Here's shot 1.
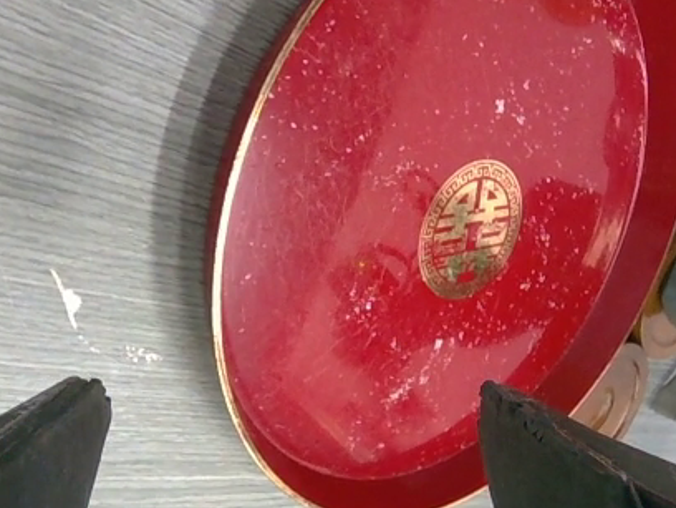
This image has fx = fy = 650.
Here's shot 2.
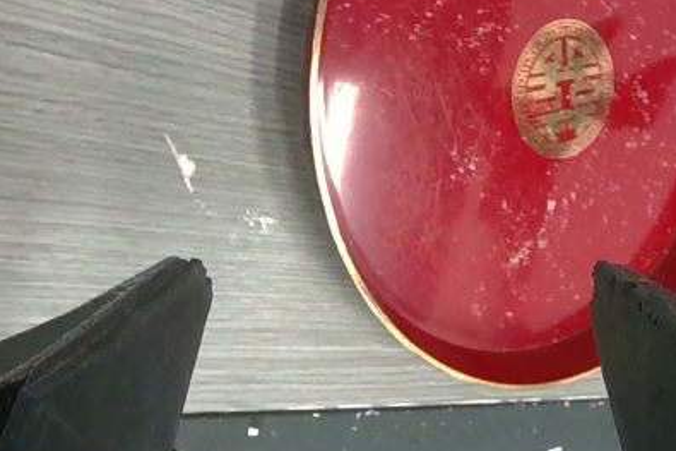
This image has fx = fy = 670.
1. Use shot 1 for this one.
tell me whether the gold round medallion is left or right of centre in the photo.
right
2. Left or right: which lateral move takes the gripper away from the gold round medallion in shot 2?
left
